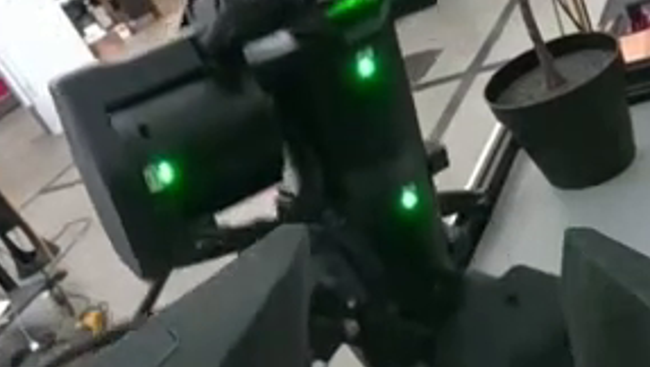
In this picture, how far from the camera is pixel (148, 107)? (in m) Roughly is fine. Approximately 0.24 metres
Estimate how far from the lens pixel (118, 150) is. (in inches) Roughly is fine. Approximately 9 inches
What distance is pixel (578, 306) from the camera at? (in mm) Approximately 98 millimetres
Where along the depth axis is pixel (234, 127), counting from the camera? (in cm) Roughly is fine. Approximately 24 centimetres
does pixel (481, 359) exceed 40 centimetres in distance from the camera No
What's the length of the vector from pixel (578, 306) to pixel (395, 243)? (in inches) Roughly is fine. Approximately 7 inches
